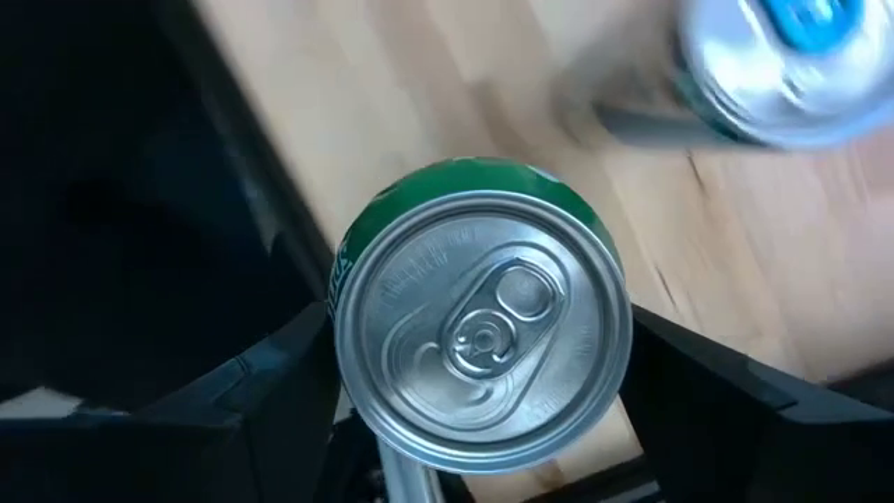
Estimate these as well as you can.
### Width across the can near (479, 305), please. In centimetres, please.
5.9 centimetres

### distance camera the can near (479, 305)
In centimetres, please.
9.1 centimetres

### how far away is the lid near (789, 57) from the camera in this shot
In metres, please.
0.093 metres

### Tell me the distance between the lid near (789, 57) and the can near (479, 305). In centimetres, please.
8.2 centimetres

